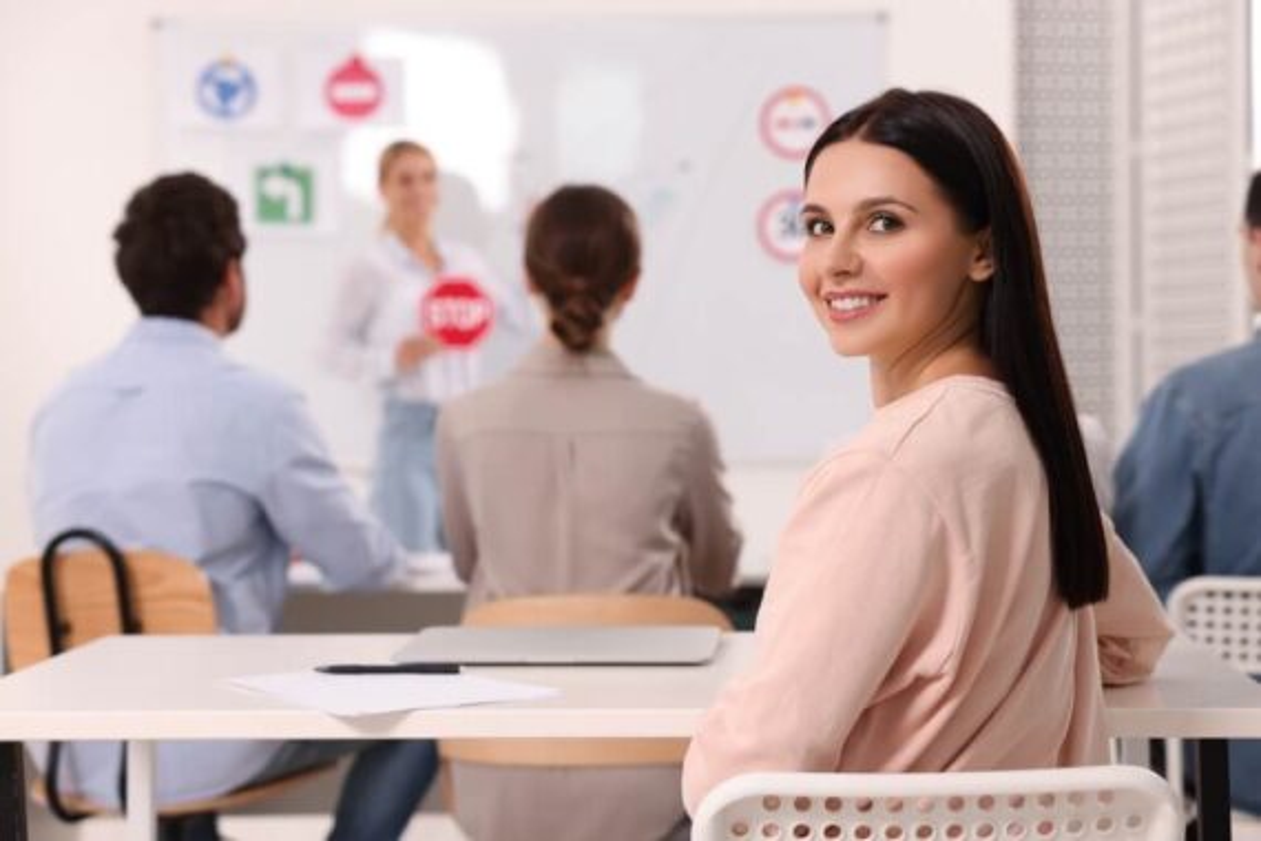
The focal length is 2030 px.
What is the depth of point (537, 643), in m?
2.15
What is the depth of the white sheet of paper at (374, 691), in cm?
189.1
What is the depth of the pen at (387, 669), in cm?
200.2
